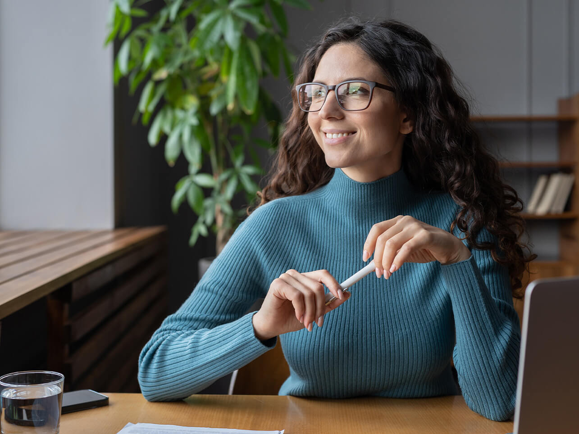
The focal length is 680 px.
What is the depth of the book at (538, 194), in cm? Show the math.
Opposite edges: (544, 174), (528, 213)
True size across the view: about 28.5 cm
Size in pixels = sqrt((544 - 528)^2 + (213 - 174)^2) = 42 px
Distance from the camera = focal length * true size / size in pixels = 680 * 28.5 / 42 = 461.4 cm
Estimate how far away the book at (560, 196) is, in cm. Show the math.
Opposite edges: (569, 174), (556, 213)
True size across the view: about 27.5 cm
Size in pixels = sqrt((569 - 556)^2 + (213 - 174)^2) = 41 px
Distance from the camera = focal length * true size / size in pixels = 680 * 27.5 / 41 = 456.1 cm
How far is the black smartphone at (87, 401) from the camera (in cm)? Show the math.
Opposite edges: (61, 407), (108, 397)
True size across the view: about 7.6 cm
Size in pixels = sqrt((108 - 61)^2 + (407 - 397)^2) = 48 px
Distance from the camera = focal length * true size / size in pixels = 680 * 7.6 / 48 = 107.7 cm
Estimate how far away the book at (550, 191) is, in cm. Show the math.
Opposite edges: (558, 173), (540, 214)
True size across the view: about 30.0 cm
Size in pixels = sqrt((558 - 540)^2 + (214 - 173)^2) = 45 px
Distance from the camera = focal length * true size / size in pixels = 680 * 30.0 / 45 = 453.3 cm
